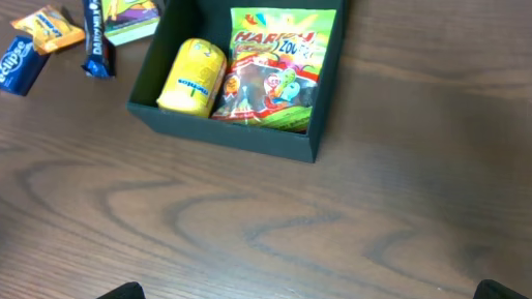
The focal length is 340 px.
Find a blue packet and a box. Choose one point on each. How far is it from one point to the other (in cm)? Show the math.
Blue packet: at (21, 65), depth ≈ 43.6 cm
Box: at (196, 19), depth ≈ 43.4 cm
Gap in the image plane ≈ 23.8 cm
Depth gap = 43.6 − 43.4 = 0.2 cm
Distance = √(gap in the image plane² + depth gap²) = √(23.8² + 0.2²) = 23.8 cm
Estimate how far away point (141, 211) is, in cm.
39.5
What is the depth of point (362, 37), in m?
0.434
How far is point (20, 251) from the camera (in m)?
0.394
